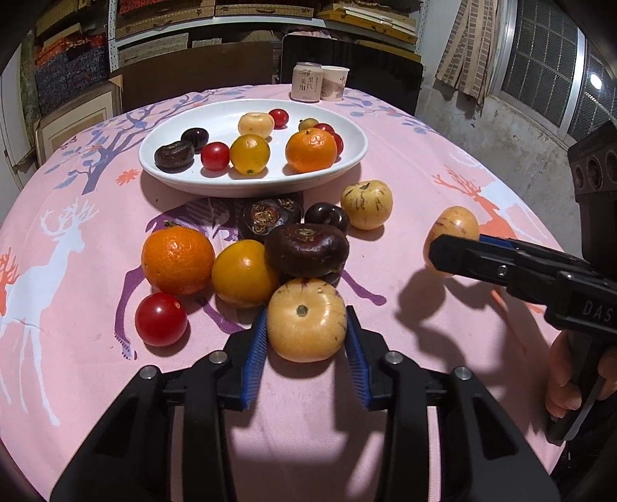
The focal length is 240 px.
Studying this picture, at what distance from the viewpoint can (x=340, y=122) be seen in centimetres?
27.9

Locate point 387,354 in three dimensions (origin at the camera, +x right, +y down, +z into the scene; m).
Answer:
(0.030, 0.036, 0.077)

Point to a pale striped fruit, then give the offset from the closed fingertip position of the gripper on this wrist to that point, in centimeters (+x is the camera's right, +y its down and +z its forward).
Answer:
(307,320), offset (0.1, -0.7, -3.2)

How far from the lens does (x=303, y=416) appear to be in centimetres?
9.8

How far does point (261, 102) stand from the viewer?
0.311m

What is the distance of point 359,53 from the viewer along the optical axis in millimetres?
987

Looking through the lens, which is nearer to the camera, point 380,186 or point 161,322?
point 161,322

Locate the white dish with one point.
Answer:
(162, 170)

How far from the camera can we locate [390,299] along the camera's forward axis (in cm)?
15.0

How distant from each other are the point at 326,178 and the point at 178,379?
0.563 ft

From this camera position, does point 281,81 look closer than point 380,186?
No

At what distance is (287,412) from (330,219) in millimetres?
122

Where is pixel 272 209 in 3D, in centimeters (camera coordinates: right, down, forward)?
(-2.3, -3.1, 16.1)

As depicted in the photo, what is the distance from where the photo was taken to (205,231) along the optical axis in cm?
17.0

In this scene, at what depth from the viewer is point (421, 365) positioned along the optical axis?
0.119 metres

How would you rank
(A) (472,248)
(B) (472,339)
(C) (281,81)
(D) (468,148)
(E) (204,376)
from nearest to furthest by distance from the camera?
(E) (204,376) < (A) (472,248) < (B) (472,339) < (C) (281,81) < (D) (468,148)

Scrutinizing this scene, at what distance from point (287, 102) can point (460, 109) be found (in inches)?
58.19

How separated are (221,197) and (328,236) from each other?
0.358 ft

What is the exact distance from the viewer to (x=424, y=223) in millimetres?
204
